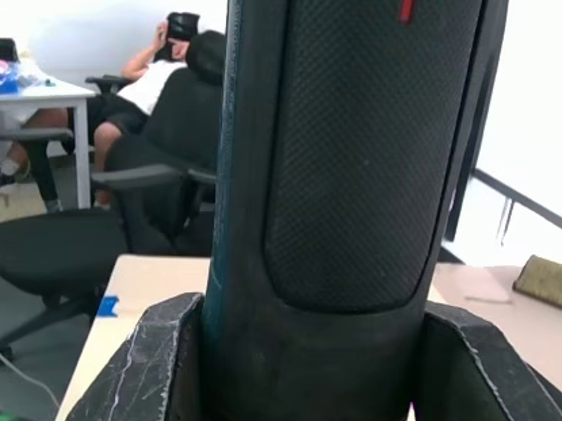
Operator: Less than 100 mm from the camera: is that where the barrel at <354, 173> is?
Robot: Yes.
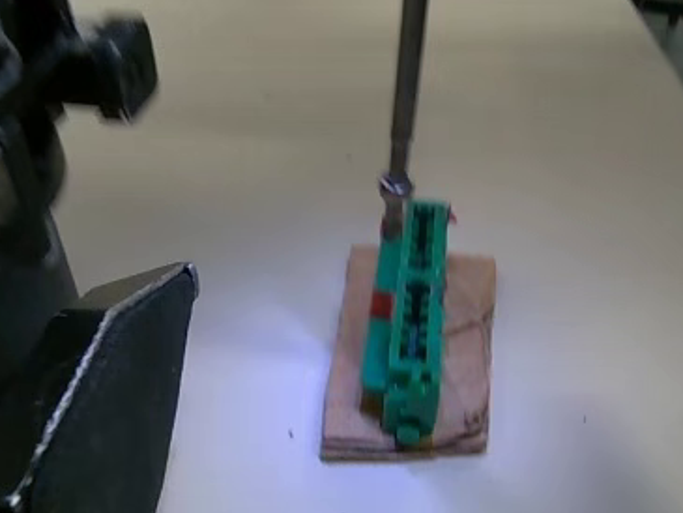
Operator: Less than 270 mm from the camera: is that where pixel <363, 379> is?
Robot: Yes.
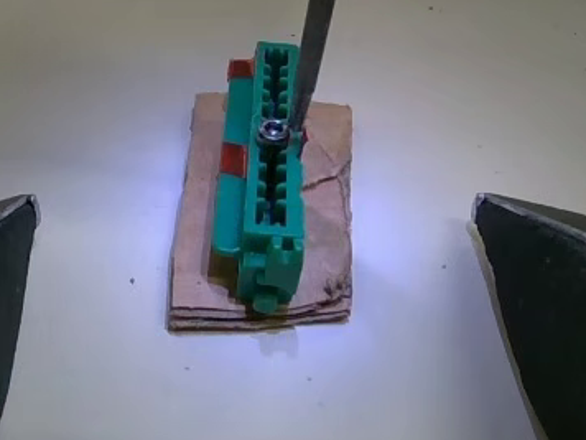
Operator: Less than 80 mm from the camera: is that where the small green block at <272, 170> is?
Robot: No.
